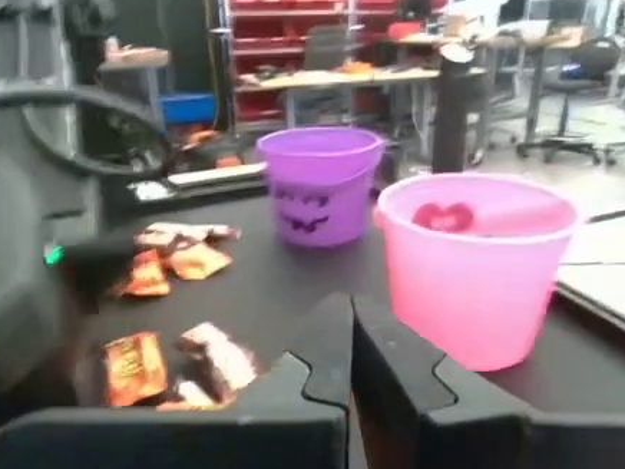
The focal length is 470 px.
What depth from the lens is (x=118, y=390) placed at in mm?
326

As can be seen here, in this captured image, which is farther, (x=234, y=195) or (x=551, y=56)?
(x=551, y=56)

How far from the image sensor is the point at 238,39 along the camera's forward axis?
3825 millimetres

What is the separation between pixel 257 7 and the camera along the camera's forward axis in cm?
383.7

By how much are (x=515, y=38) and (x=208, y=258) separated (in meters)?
4.015

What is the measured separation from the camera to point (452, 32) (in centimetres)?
395.8

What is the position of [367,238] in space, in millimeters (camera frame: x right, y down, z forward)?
(68, 5, 576)

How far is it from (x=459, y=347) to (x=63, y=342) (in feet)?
0.911

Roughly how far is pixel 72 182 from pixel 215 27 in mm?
4325

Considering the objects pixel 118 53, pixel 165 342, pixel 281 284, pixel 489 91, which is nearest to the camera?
pixel 165 342

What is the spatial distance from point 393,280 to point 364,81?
11.208 feet

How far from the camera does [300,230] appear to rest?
0.550m

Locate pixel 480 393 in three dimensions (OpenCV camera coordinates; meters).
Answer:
(0.022, 0.021, 0.062)

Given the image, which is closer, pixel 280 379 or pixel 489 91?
pixel 280 379

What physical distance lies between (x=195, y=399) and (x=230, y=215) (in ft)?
1.214

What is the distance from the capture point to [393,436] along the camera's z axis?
69mm

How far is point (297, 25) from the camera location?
12.938 ft

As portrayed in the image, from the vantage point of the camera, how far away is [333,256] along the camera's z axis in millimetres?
536

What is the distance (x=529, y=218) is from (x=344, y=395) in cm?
37.8

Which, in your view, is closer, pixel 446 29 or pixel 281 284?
pixel 281 284

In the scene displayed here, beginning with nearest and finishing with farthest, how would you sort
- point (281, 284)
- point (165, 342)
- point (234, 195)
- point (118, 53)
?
1. point (165, 342)
2. point (281, 284)
3. point (234, 195)
4. point (118, 53)

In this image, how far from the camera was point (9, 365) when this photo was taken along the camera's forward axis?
125 millimetres

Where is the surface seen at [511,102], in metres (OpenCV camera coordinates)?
(1.817, -1.209, 4.234)
